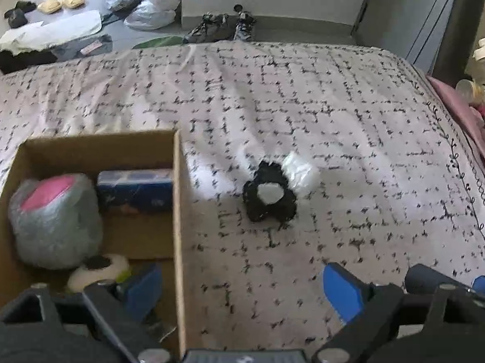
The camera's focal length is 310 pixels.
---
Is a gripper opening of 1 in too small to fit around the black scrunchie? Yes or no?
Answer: yes
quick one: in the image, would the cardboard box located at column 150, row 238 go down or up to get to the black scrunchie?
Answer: up
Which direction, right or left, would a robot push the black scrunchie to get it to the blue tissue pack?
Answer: left
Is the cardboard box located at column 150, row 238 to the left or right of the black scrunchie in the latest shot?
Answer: left
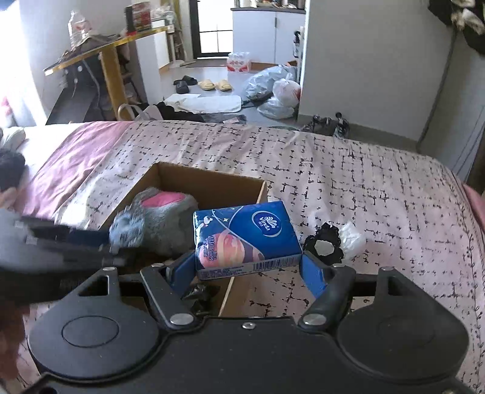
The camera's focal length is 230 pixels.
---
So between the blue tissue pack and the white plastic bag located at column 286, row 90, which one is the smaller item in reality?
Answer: the blue tissue pack
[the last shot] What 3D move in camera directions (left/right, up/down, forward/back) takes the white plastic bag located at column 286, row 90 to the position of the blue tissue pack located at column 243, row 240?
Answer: left by 9.7 in, down by 28.2 in and back by 46.2 in
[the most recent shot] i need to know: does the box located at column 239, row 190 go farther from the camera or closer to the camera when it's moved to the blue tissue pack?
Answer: closer
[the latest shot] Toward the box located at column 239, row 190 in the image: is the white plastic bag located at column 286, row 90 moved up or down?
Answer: down
